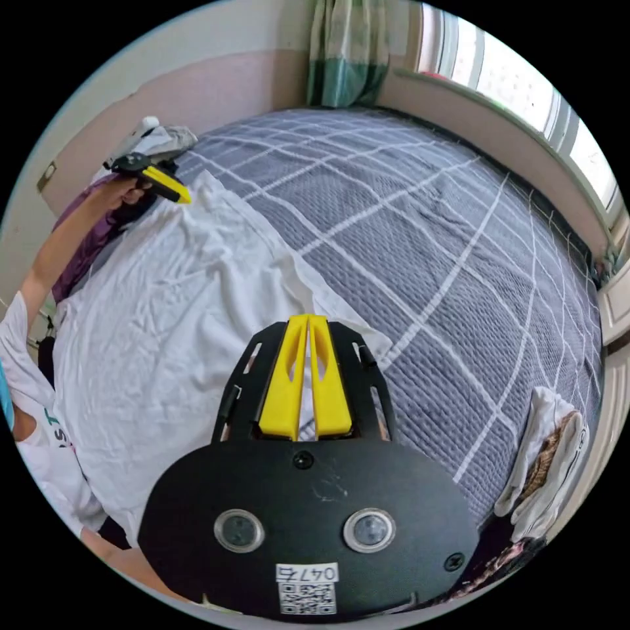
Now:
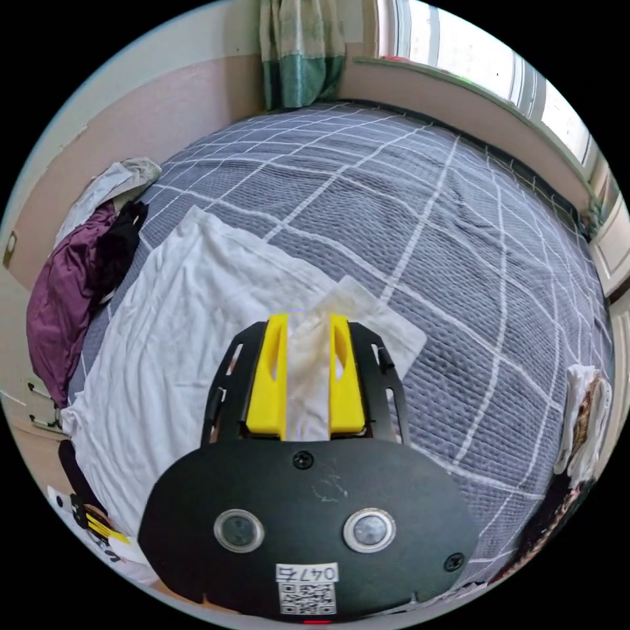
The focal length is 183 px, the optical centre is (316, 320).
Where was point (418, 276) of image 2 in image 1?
[351, 238]
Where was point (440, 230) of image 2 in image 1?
[398, 212]
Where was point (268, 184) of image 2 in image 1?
[267, 163]
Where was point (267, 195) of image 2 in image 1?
[262, 171]
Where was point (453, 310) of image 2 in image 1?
[377, 270]
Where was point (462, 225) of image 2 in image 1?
[428, 214]
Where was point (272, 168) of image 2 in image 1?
[276, 152]
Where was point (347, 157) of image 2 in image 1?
[342, 151]
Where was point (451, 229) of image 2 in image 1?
[411, 214]
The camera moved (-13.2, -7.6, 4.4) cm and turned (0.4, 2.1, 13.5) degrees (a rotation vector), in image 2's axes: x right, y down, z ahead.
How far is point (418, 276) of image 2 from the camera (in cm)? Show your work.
In image 1: (351, 238)
Lens distortion: too large to triangulate
Depth ~ 23.7 cm
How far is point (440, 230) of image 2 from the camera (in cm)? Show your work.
In image 1: (398, 212)
Lens distortion: too large to triangulate
Depth ~ 26.9 cm
